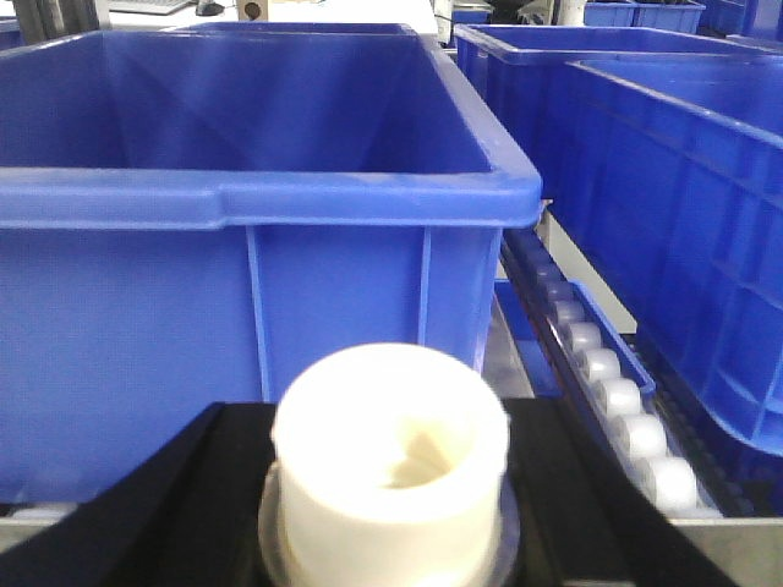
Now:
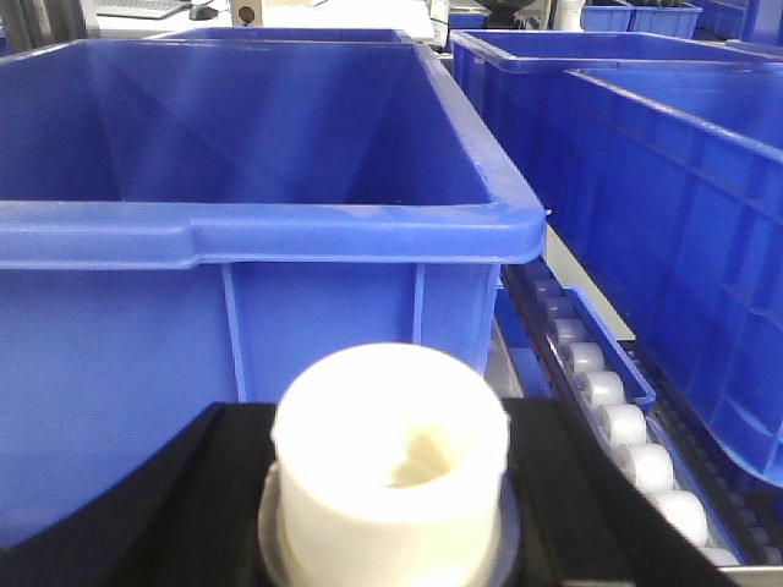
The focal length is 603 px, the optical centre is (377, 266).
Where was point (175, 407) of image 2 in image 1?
[198, 367]
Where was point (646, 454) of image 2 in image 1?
[641, 424]
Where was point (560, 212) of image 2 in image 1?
[561, 200]
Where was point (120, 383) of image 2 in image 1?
[148, 342]
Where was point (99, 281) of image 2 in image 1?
[132, 244]
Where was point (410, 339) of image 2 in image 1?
[418, 300]
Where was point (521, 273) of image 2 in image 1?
[523, 259]
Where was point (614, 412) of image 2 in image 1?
[611, 386]
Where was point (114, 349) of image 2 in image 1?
[143, 309]
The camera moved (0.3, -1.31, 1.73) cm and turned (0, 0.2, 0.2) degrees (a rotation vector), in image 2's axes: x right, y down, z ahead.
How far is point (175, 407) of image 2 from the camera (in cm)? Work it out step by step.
In image 1: (198, 367)
Lens distortion: small
Corrected for the turn = (198, 367) rotated by (0, -0.2, -0.2) degrees = (196, 368)
Disparity in y = 368 - 407 = -39 px
Pixels from centre = 368 - 266 = 102 px
Depth = (focal length × move down - pixels from centre × move ahead) / disparity = (603 × (-1.31) - 102 × 1.73) / (-39) = (-789.93 - 176.46) / (-39) = -966.39 / (-39) = 24.8 cm
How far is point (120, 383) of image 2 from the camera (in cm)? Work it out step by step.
In image 1: (148, 342)
Lens distortion: small
Corrected for the turn = (148, 342) rotated by (0, -0.2, -0.2) degrees = (146, 343)
Disparity in y = 343 - 383 = -40 px
Pixels from centre = 343 - 266 = 77 px
Depth = (focal length × move down - pixels from centre × move ahead) / disparity = (603 × (-1.31) - 77 × 1.73) / (-40) = (-789.93 - 133.21) / (-40) = -923.14 / (-40) = 23.1 cm
